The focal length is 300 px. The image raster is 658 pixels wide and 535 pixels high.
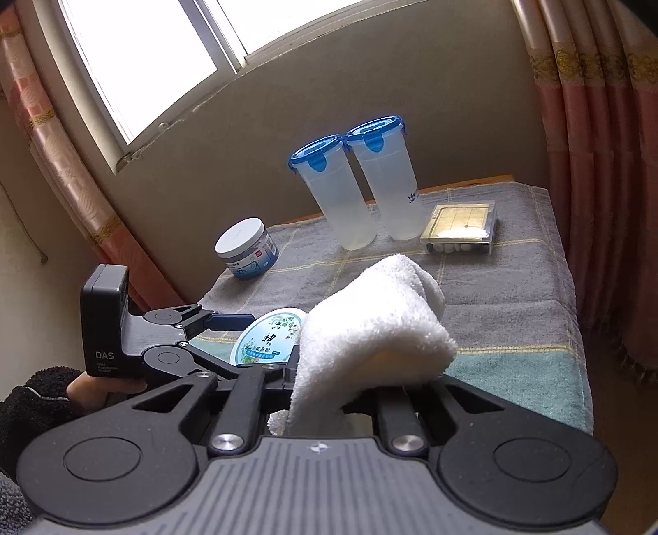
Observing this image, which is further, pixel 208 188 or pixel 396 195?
pixel 208 188

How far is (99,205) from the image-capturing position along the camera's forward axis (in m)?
1.136

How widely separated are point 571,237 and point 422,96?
0.465 m

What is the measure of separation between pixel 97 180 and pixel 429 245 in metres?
1.467

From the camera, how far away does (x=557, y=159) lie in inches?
17.71

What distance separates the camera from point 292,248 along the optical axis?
573 mm

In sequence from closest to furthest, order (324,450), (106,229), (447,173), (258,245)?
(324,450)
(258,245)
(447,173)
(106,229)

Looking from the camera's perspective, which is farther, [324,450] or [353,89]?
[353,89]

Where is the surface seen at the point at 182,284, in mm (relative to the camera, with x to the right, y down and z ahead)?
(-674, 7, 1425)

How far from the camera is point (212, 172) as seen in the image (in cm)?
91.2

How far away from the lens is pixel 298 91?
0.659 metres

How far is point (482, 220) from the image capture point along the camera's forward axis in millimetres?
343

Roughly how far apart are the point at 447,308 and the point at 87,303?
326 millimetres

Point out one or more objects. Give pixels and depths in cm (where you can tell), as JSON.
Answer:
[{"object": "towel-draped worktop", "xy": [514, 296], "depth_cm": 26.7}, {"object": "bright window", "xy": [165, 54]}]

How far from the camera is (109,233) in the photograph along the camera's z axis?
1.185 m

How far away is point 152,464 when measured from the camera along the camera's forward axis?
4.5cm

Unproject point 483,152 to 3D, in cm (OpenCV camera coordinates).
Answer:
(39.1, -31.1, 60.4)

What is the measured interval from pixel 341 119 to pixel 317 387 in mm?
739
